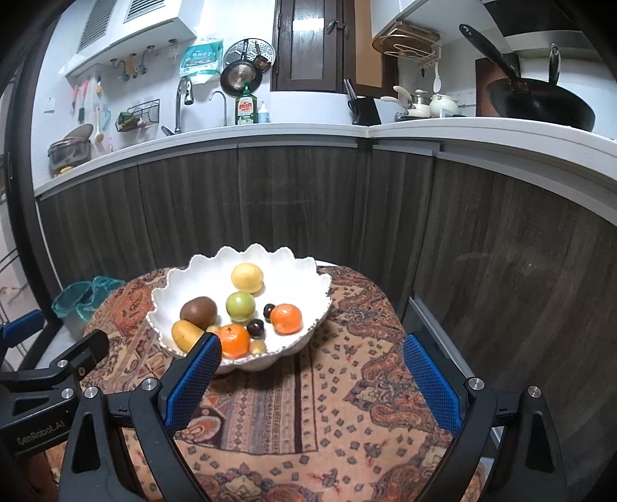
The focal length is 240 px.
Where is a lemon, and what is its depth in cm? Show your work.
Pixel: (247, 276)
Edges: (231, 278), (263, 278)
Size in the image = 263 - 231 = 32 px
True size ≈ 5.7 cm
Depth = focal length × true size / size in the image = 240 × 5.7 / 32 = 42.8 cm
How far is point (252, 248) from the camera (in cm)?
45.5
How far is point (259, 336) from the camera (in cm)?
33.1
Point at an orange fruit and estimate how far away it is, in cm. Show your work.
Pixel: (285, 317)
Edges: (270, 319), (302, 319)
Size in the image = 302 - 270 = 32 px
True size ≈ 4.5 cm
Depth = focal length × true size / size in the image = 240 × 4.5 / 32 = 33.8 cm
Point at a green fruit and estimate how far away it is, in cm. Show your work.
Pixel: (241, 304)
Edges: (225, 306), (255, 306)
Size in the image = 255 - 225 = 30 px
True size ≈ 4.5 cm
Depth = focal length × true size / size in the image = 240 × 4.5 / 30 = 36.0 cm
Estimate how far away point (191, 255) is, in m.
0.83
